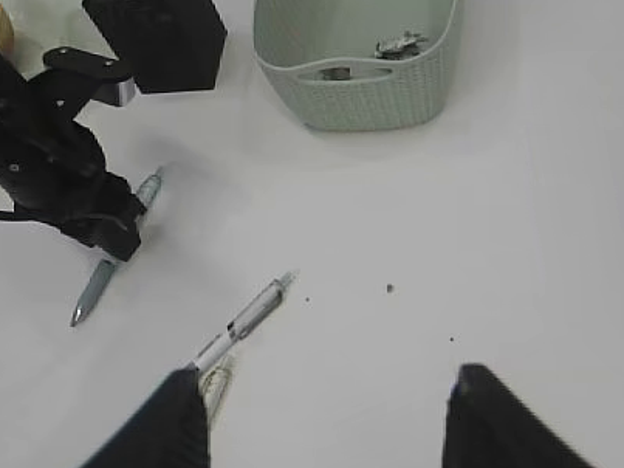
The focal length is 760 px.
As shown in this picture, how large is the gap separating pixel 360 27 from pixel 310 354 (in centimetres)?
30.6

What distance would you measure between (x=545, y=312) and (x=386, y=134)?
19.5 cm

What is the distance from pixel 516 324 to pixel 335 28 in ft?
1.06

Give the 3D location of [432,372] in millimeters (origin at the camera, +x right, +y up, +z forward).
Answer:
(80, -92, 502)

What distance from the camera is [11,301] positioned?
2.034 ft

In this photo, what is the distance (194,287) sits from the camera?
582 mm

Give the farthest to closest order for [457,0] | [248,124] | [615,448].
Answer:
[248,124]
[457,0]
[615,448]

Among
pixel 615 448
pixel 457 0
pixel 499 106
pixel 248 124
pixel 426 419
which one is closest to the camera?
pixel 615 448

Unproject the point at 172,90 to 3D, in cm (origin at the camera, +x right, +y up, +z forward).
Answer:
(-12.6, 13.0, 69.1)

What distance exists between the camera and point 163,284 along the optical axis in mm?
591

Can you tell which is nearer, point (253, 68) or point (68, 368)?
point (68, 368)

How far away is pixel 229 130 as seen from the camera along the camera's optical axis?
652mm

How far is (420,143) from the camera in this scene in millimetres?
595

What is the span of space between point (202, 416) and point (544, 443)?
49 mm

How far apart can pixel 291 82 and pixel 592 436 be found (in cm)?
31.4

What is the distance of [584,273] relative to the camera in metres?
0.51

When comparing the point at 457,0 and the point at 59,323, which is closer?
the point at 457,0

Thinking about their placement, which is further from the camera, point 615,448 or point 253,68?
point 253,68

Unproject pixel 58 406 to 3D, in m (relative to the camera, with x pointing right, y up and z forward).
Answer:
(-0.185, -0.126, 0.561)

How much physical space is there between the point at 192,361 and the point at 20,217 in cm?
15.6

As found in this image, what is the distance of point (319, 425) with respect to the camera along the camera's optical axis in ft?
1.65

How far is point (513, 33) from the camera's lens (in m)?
0.63

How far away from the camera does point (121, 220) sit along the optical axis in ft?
1.85
